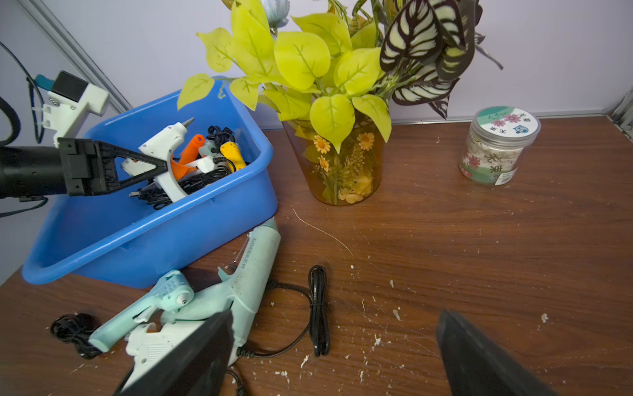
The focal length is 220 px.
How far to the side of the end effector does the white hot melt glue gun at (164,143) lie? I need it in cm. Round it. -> Left 26 cm.
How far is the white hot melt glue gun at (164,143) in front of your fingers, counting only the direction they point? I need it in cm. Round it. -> 28 cm.
